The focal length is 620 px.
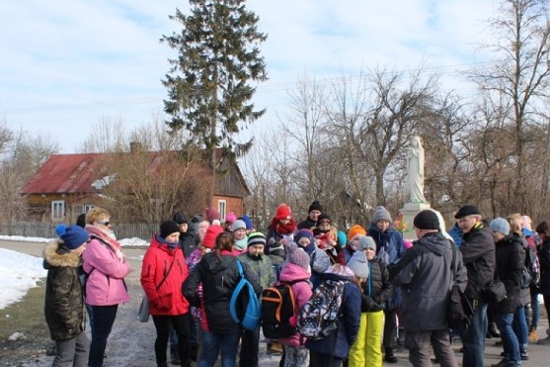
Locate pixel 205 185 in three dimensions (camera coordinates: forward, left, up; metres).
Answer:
(36.30, 4.07, -0.12)

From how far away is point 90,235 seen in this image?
6.38 meters

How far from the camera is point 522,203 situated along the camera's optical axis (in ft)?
87.7

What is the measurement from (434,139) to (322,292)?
28052 millimetres

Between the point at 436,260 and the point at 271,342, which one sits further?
the point at 271,342

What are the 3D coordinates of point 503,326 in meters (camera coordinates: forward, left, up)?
(7.10, -2.59, -1.63)

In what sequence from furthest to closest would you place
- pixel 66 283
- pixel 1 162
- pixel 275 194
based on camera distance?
pixel 1 162 > pixel 275 194 > pixel 66 283

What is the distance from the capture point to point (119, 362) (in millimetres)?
7612

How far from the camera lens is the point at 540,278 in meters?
9.31

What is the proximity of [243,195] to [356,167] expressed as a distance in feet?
61.1

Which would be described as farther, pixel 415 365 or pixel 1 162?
pixel 1 162

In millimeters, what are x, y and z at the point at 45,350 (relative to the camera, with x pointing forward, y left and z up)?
(8061, 3024, -2202)

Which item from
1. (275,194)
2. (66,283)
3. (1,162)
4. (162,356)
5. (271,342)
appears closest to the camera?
(66,283)

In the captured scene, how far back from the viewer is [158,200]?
3661 centimetres

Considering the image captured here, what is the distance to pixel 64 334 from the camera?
5593 millimetres

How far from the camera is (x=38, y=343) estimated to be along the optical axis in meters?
8.49

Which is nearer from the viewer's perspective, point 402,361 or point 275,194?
point 402,361

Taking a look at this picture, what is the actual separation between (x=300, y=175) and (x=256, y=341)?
28.2 metres

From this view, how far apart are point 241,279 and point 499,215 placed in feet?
79.9

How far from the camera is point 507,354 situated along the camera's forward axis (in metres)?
7.18

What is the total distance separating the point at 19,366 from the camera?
23.7ft

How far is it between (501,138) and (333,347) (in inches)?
1046

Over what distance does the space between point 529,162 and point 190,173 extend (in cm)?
1827
